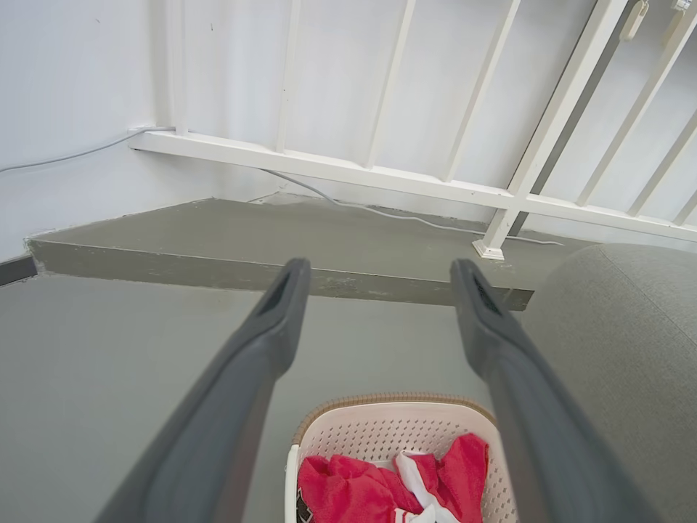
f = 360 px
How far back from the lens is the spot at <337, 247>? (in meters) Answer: approximately 0.838 meters
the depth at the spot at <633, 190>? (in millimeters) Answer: approximately 958 millimeters
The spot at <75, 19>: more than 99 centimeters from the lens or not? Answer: no
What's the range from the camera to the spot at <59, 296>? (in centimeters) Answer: approximately 66.2 centimeters
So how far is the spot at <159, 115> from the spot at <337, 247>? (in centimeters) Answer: approximately 44.5 centimeters
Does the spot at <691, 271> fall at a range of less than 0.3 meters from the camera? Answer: no
